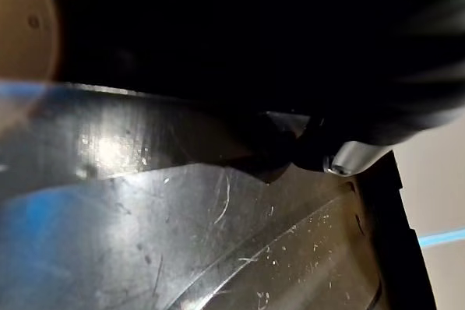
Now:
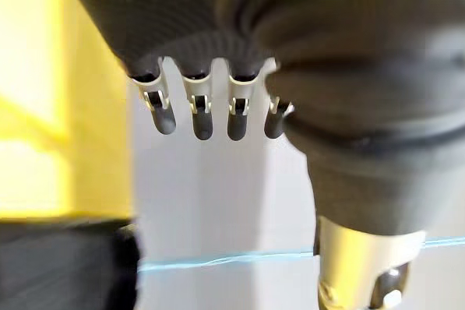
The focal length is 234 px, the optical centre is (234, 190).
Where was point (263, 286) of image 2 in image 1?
hidden
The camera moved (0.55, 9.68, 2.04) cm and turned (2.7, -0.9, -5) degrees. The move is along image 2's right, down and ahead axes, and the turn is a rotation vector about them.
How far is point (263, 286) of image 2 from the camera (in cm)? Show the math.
Same point in image 1: hidden, so can't triangulate
Depth ≈ 65.1 cm
